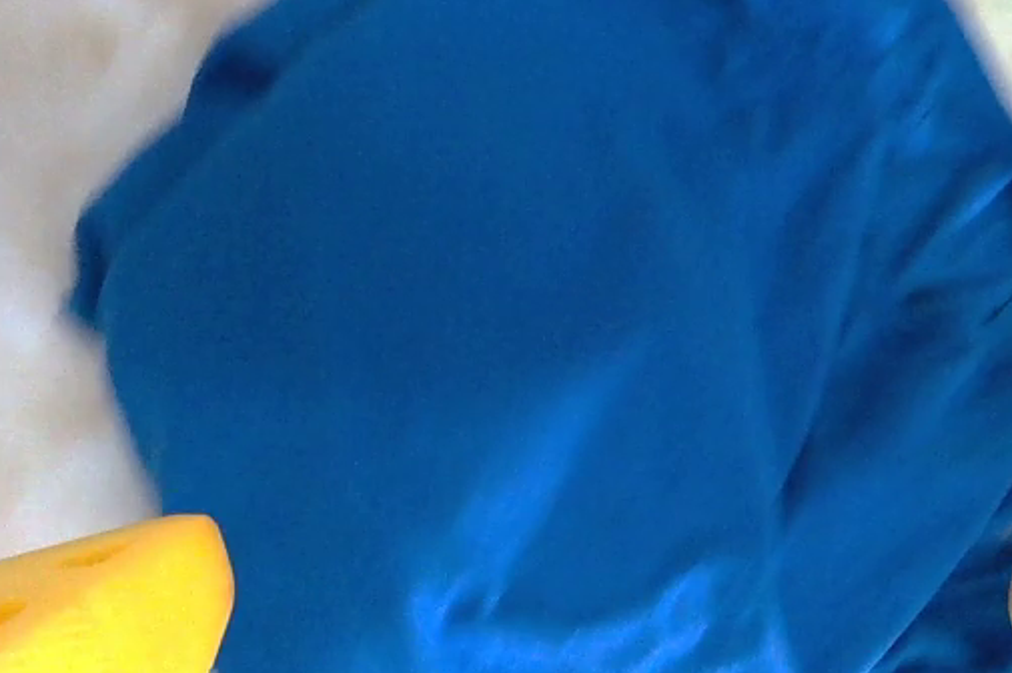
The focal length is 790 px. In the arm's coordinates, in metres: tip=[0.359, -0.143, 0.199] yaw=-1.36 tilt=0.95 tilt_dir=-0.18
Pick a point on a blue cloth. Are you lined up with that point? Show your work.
Blue cloth: at (580, 293)
Spot straight below the gripper: (378, 583)
Gap right in the picture ≈ 0.053 m
Gap up in the picture ≈ 0.089 m
Picture right, in the arm's axes = (cos(yaw), sin(yaw)) = (cos(-1.36), sin(-1.36)) = (0.209, -0.978)
Picture up, in the arm's axes = (-sin(yaw), cos(yaw)) = (0.978, 0.209)
Move = gap right · picture right + gap up · picture up = 0.053 · (0.209, -0.978) + 0.089 · (0.978, 0.209) = (0.098, -0.033) m
Target = tip + move = (0.359, -0.143) + (0.098, -0.033) = (0.457, -0.176) m
Distance to move = √(0.098² + (-0.033)²) = 0.103 m
Lined up (within 0.02 m)? 0.103 ≥ 0.02, so no
